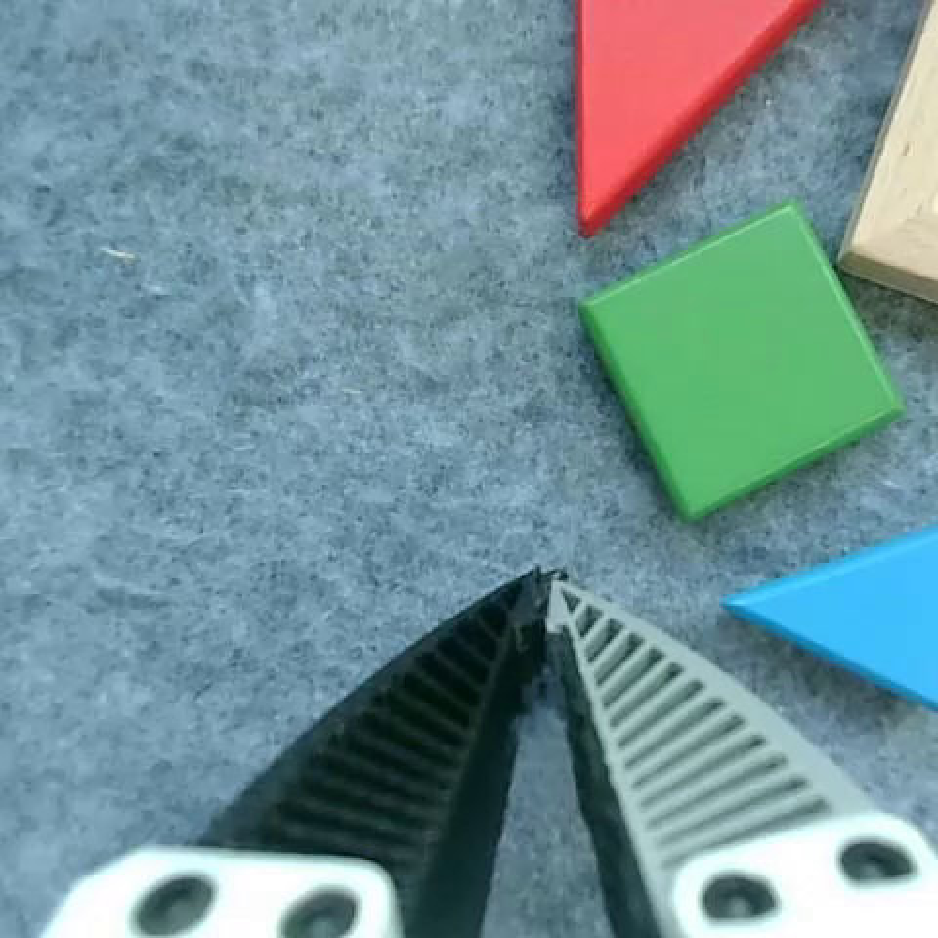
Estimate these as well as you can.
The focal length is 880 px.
(1) In the real world, how wide is the green square?
Solution: 3.5 cm.
